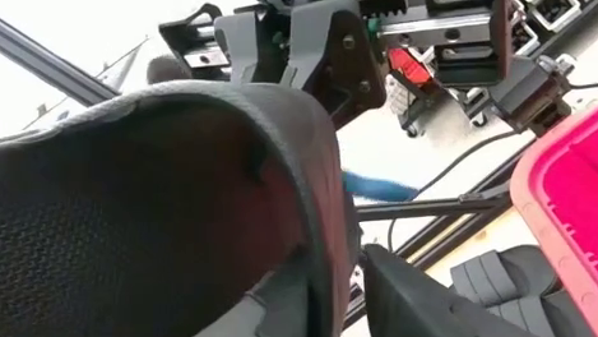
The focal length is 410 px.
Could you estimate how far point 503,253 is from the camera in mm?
562

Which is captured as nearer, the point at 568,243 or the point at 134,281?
the point at 134,281

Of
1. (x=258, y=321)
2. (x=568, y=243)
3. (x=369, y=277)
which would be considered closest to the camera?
(x=258, y=321)

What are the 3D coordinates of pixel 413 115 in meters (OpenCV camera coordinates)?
(0.778, -0.356, 2.812)

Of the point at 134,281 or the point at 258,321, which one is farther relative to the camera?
the point at 134,281

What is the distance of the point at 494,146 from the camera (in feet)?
2.330

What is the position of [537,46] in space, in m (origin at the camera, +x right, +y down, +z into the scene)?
(1.110, -0.565, 1.932)

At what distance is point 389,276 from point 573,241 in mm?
276

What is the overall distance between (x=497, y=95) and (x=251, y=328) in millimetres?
573

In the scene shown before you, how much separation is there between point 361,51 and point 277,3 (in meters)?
0.056

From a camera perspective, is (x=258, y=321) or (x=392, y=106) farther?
(x=392, y=106)

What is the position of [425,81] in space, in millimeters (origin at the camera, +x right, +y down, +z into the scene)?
(817, -562, 2691)

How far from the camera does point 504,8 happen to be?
0.572 feet

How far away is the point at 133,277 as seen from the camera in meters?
0.132

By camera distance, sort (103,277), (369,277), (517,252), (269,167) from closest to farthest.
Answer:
(369,277), (103,277), (269,167), (517,252)

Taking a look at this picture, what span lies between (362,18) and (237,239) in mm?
109

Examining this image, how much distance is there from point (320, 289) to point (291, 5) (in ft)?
0.531

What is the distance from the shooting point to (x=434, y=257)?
0.683m

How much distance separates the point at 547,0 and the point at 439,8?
2143 mm

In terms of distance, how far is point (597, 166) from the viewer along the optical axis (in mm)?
344

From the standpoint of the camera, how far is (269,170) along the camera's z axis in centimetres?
15.5

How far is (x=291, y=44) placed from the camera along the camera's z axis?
19.4 centimetres

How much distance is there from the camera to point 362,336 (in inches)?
29.29
